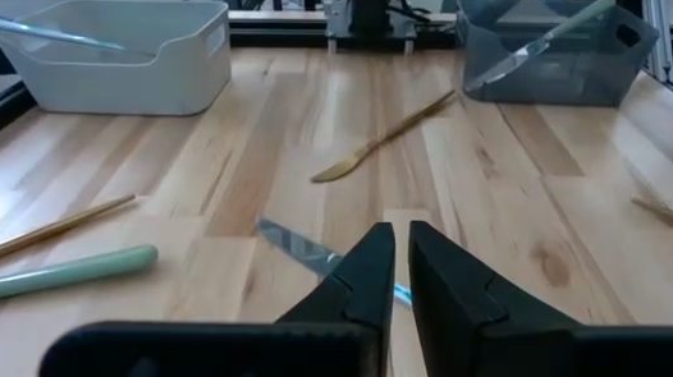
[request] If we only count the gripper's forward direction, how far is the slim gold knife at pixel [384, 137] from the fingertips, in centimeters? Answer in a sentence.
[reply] Looking down the gripper's axis, the fingertips are behind the slim gold knife at pixel [384, 137] by 28.4 centimeters.
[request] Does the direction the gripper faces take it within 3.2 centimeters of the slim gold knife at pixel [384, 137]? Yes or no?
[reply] no
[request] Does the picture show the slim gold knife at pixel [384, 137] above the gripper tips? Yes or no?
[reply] Yes.
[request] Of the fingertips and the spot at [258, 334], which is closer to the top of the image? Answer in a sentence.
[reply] The fingertips are nearer the top of the image than the spot at [258, 334].
